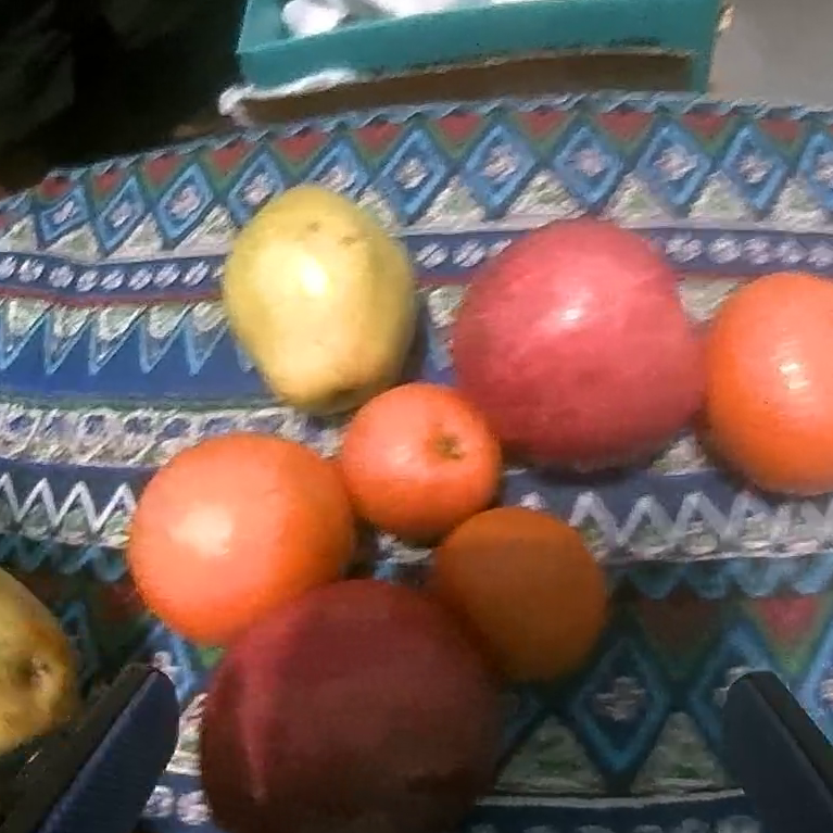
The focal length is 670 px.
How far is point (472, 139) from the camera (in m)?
0.258
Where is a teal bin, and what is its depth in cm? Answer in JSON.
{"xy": [672, 20], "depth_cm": 37.2}
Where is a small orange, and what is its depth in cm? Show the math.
Pixel: (516, 573)
Edges: (467, 520), (585, 656)
Apparent size = √((585 − 467)² + (656 − 520)²) = 180 px
True size ≈ 4.7 cm
Depth = focal length × true size / apparent size = 670 × 4.7 / 180 = 17.5 cm
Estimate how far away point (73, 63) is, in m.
0.474
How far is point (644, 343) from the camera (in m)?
0.160
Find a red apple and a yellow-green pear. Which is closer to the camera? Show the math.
Red apple: pixel (576, 343), depth ≈ 16.1 cm
Yellow-green pear: pixel (316, 285), depth ≈ 18.7 cm
Compare the depths: 16.1 < 18.7
Closer to the camera: red apple
